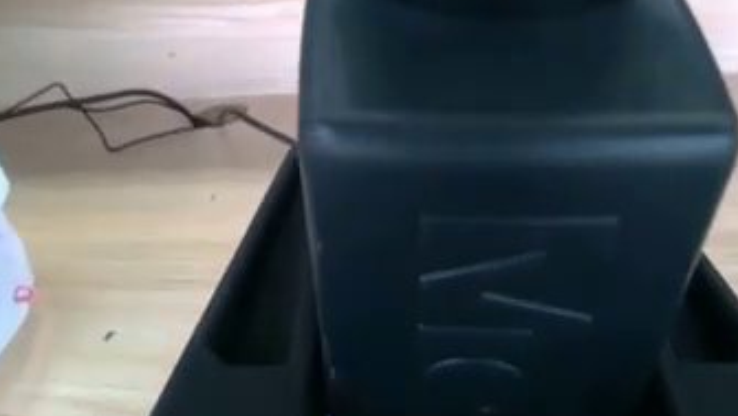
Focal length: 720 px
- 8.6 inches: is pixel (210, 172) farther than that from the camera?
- yes
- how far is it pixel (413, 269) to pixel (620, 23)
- Around 1.1 inches.
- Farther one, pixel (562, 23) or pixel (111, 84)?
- Probably pixel (111, 84).
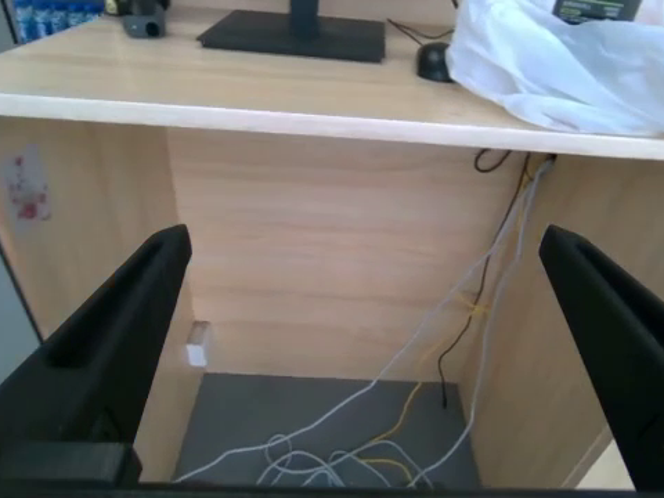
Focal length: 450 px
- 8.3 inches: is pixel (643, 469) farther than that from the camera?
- no
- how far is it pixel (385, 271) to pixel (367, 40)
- Around 23.0 inches.
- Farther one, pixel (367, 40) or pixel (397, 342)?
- Probably pixel (397, 342).
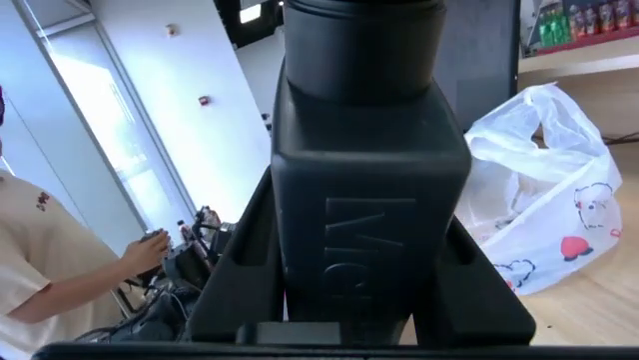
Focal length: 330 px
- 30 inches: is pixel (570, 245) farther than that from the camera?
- no
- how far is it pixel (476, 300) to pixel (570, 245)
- Around 15.1 inches.
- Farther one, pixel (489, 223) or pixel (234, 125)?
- Probably pixel (234, 125).
